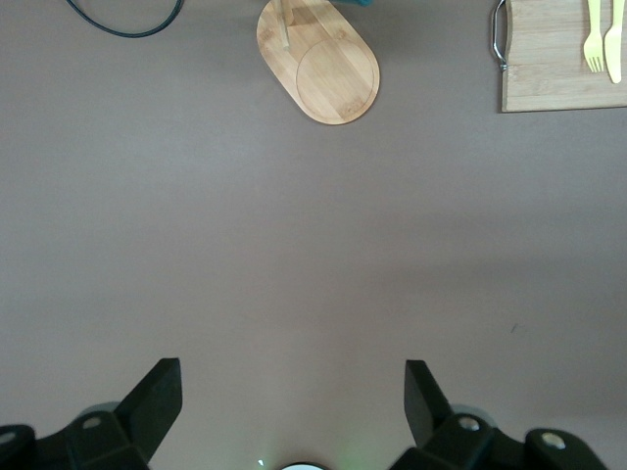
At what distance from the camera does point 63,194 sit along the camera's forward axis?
0.638 metres

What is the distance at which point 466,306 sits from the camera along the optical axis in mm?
649

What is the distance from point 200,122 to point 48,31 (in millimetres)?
275

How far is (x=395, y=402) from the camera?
68.2 centimetres

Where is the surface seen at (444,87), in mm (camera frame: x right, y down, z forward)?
(200, -238, 592)

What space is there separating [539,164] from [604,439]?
1.682 ft

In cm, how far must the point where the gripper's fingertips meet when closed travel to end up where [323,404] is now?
57.5

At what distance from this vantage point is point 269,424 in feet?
2.283

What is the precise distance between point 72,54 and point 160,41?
0.144m

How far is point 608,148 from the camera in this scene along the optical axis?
0.599 meters

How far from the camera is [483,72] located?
58.6 cm

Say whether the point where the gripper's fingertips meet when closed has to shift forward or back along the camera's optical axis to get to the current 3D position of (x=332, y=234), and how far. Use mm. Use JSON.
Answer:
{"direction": "forward", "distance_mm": 471}

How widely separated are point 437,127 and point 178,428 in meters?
0.702

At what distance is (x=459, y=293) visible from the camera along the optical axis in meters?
0.645

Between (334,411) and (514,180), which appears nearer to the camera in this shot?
(514,180)

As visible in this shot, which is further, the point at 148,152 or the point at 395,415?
the point at 395,415

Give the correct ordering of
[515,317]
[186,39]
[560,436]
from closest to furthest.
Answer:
[560,436], [186,39], [515,317]

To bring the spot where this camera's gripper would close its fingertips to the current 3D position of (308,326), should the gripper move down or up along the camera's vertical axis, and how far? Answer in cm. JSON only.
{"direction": "down", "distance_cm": 9.0}

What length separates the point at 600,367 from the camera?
0.659m

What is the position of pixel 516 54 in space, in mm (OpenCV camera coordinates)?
(301, -278, 565)

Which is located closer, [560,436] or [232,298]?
[560,436]

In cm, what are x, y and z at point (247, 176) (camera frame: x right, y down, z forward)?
(-11.4, -10.3, 62.4)

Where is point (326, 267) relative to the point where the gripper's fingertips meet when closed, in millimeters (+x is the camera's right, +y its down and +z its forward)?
(27, -14, 481)

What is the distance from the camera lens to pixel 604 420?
67.4 centimetres

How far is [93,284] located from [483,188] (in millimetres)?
684

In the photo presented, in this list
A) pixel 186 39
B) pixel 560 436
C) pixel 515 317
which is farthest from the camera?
pixel 515 317

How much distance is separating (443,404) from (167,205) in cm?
60.5
